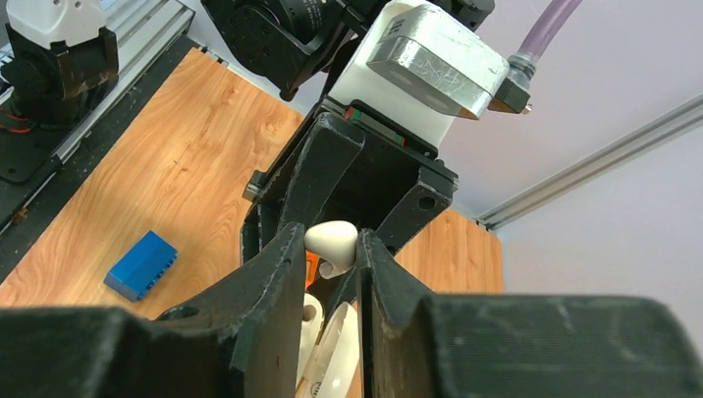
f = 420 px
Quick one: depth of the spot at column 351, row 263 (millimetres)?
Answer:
139 millimetres
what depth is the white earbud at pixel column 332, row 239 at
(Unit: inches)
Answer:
5.3 inches
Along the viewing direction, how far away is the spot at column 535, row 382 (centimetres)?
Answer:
3.1 centimetres
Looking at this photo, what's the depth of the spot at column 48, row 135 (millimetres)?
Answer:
474 millimetres
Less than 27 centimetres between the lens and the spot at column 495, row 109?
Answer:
Yes
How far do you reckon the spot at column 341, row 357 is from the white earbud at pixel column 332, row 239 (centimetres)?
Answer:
6.4 centimetres
